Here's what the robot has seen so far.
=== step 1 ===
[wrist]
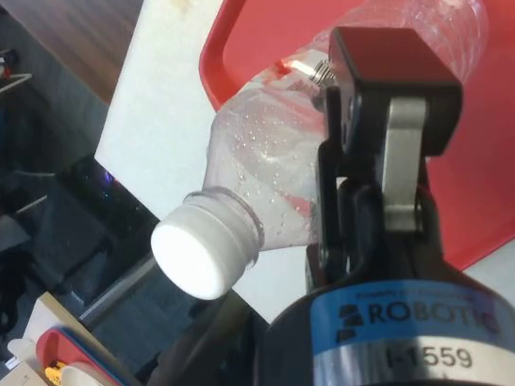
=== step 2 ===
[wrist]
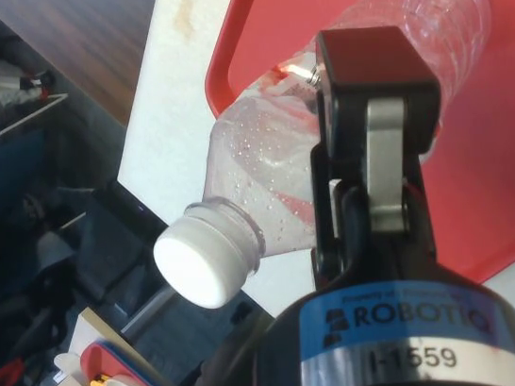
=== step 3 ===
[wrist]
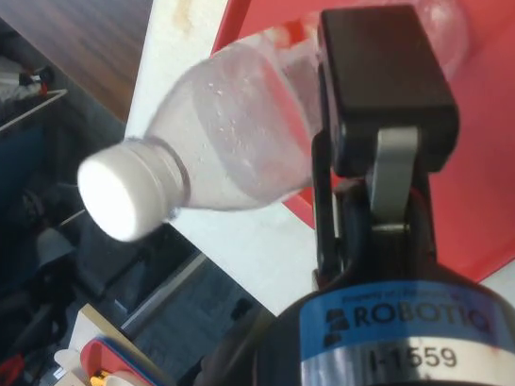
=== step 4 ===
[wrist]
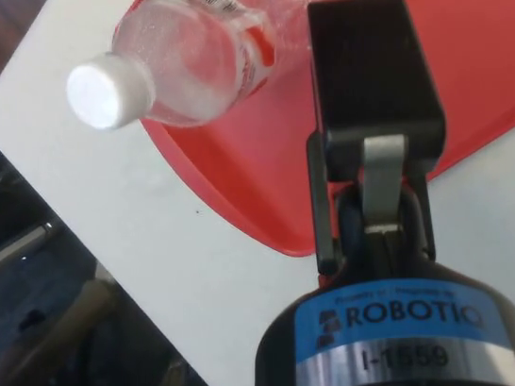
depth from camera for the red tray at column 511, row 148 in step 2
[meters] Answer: 0.35 m.
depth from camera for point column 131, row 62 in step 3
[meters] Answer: 0.56 m.
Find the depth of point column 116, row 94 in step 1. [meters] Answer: 0.57 m.
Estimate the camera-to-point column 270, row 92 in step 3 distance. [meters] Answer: 0.23 m.
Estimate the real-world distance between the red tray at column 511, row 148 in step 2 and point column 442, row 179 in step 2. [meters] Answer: 0.05 m.
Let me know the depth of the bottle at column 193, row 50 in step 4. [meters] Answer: 0.26 m.
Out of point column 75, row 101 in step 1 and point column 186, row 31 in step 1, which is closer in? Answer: Point column 186, row 31 in step 1.
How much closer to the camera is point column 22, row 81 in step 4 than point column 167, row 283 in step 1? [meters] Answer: 1.88 m.
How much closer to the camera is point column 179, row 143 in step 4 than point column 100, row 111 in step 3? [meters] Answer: 1.60 m.
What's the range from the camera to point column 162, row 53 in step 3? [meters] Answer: 0.49 m.
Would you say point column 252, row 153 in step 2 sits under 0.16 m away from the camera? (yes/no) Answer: No.
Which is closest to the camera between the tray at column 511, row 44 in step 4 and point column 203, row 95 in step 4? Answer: Point column 203, row 95 in step 4.
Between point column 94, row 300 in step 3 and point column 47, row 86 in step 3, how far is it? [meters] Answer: 1.22 m.
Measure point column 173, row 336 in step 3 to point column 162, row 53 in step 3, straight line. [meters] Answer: 2.68 m.
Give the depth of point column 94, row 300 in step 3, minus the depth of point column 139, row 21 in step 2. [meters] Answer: 2.45 m.
